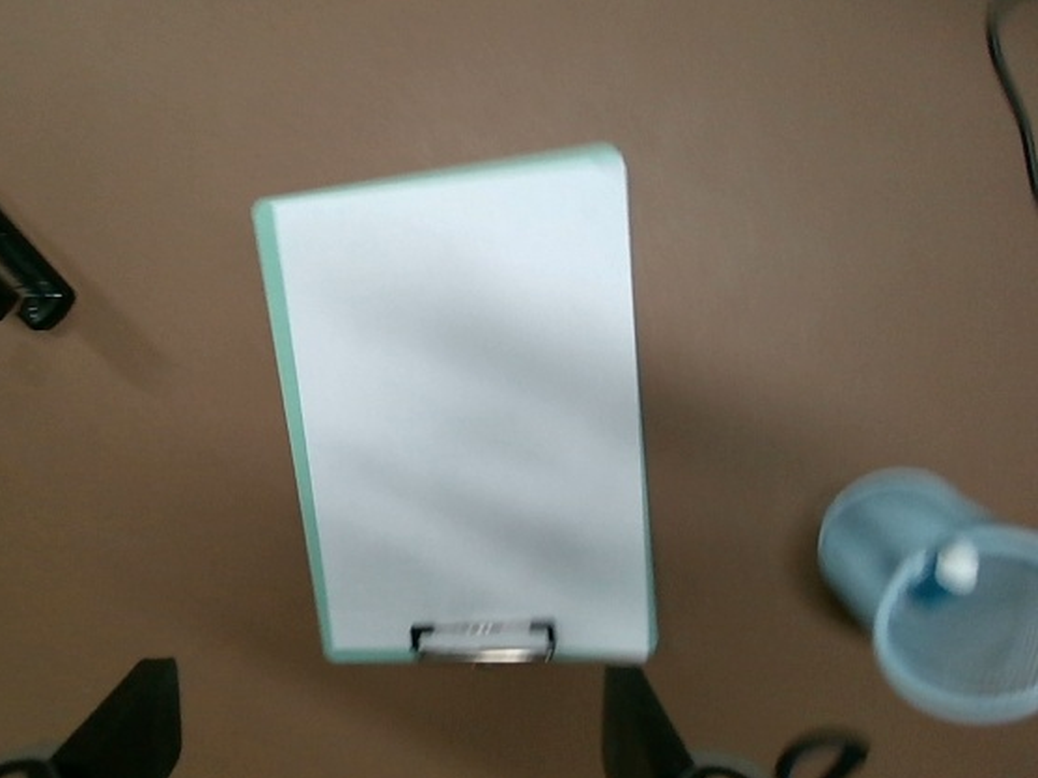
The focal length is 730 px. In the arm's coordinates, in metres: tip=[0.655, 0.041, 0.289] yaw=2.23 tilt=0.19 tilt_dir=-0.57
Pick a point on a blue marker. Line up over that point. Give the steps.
Blue marker: pixel (958, 566)
Where the gripper would land: (508, 432)
Error right in the picture ≈ 0.202 m
Error up in the picture ≈ -0.032 m
Picture right, in the arm's axes = (cos(yaw), sin(yaw)) = (cos(2.23), sin(2.23)) = (-0.612, 0.790)
Picture up, in the arm's axes = (-sin(yaw), cos(yaw)) = (-0.790, -0.612)
Move = error right × picture right + error up × picture up = 0.202 × (-0.612, 0.790) + (-0.032) × (-0.790, -0.612) = (-0.098, 0.179) m
Goal = tip + move = (0.655, 0.041) + (-0.098, 0.179) = (0.557, 0.220) m
Distance to move = √((-0.098)² + 0.179²) = 0.204 m
Lined up before moving (within 0.02 m)? 0.204 ≥ 0.02, so no
